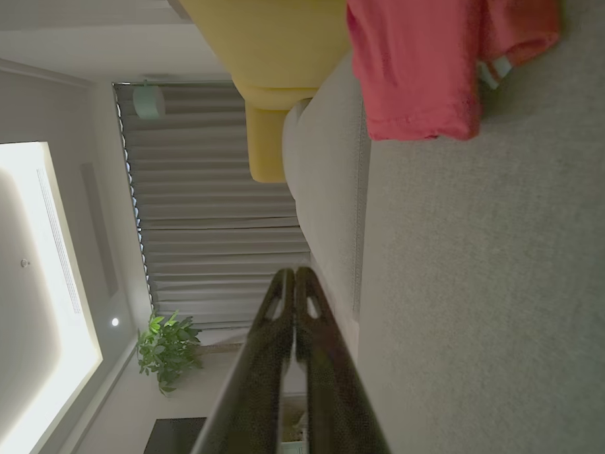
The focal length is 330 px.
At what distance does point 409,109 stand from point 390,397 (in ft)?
0.783

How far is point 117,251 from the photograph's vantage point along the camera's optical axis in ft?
11.765

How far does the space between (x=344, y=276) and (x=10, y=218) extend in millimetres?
2558

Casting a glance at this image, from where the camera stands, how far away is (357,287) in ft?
2.049

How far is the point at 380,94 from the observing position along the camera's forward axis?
23.7 cm

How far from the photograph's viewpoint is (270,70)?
3.561ft

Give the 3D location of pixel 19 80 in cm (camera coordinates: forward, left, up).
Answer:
(236.3, 211.0, 110.0)

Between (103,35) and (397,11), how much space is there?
6.730 feet

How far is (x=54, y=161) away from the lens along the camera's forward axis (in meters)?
2.701

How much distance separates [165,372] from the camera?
3224 millimetres

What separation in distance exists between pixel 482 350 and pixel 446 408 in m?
0.057

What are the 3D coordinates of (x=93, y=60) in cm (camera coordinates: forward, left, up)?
(226.1, 145.4, 116.0)

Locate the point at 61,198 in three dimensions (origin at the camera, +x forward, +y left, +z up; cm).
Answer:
(275.9, 209.9, 24.7)

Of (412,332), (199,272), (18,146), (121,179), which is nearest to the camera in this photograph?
(412,332)

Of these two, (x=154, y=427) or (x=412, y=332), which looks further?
(x=154, y=427)

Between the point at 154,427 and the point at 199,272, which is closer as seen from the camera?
the point at 154,427

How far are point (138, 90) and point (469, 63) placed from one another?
135.22 inches

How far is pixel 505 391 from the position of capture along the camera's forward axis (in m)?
0.149

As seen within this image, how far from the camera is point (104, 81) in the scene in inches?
123.90

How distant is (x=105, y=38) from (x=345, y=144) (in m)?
1.844

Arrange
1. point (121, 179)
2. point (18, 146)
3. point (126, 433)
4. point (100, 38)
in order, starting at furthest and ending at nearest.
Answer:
1. point (121, 179)
2. point (126, 433)
3. point (18, 146)
4. point (100, 38)

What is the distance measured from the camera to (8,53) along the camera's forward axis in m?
1.934

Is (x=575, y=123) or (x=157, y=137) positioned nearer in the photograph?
(x=575, y=123)
